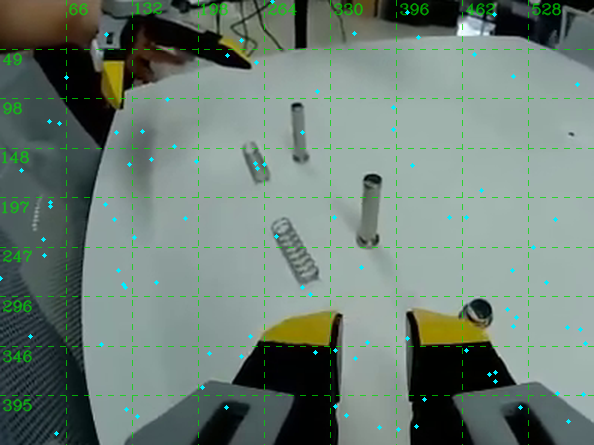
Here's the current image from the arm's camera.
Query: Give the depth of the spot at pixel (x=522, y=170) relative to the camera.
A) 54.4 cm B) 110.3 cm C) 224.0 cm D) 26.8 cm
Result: D
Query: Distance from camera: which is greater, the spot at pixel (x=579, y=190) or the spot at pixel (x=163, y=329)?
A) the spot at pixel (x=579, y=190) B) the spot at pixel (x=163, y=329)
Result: A
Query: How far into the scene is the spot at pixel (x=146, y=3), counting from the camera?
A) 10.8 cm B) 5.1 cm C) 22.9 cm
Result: C
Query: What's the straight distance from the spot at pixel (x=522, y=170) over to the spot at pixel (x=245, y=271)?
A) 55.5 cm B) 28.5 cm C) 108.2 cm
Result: B
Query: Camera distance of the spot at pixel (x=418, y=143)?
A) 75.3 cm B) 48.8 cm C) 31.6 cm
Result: C
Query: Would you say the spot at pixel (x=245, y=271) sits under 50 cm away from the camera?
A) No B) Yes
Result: B
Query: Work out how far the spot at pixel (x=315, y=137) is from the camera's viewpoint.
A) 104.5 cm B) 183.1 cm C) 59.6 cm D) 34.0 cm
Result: D
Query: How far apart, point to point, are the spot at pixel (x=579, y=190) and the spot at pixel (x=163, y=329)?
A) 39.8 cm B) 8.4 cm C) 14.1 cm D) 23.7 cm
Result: A
